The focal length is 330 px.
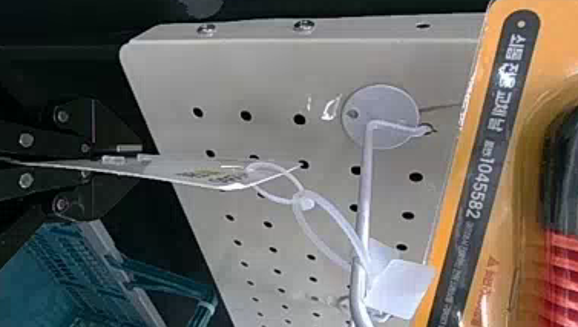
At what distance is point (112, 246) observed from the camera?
1.099 ft

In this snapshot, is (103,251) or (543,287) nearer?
(543,287)

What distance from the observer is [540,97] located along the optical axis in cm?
8.7

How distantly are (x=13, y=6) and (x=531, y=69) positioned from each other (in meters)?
0.287

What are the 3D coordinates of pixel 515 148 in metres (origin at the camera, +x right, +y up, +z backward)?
(0.059, 0.004, -0.089)

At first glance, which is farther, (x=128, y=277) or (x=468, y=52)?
(x=128, y=277)

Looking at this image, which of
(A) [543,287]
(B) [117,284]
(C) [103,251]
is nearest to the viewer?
(A) [543,287]

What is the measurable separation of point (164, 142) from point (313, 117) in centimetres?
9.8

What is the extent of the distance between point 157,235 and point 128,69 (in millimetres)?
184

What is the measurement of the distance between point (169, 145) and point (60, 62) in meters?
0.086

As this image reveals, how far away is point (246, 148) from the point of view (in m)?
0.187

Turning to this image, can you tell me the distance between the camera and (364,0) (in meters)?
0.152

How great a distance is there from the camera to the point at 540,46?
3.39 inches

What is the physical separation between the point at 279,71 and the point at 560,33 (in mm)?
99

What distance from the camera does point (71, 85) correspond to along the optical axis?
0.210 metres

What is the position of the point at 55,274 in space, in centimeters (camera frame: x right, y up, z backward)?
(-30.1, -14.3, -41.3)

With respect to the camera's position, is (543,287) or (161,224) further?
(161,224)

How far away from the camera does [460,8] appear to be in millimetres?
145

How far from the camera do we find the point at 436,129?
149 mm

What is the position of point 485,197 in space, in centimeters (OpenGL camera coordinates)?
(5.3, -0.9, -9.2)

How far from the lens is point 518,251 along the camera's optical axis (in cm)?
9.1

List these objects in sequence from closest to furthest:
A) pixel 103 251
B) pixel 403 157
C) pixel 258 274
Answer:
pixel 403 157 < pixel 258 274 < pixel 103 251
